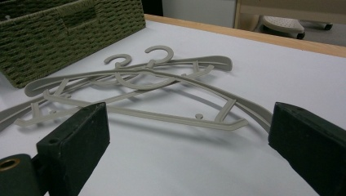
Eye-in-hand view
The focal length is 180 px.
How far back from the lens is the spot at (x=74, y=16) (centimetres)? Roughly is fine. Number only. 44
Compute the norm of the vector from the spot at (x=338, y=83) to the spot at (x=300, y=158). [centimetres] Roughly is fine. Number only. 31
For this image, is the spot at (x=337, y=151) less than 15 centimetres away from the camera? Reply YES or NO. YES.
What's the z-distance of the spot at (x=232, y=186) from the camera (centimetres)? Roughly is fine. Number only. 19
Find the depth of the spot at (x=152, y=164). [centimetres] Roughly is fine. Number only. 22
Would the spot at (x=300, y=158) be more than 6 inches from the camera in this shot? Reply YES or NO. NO.
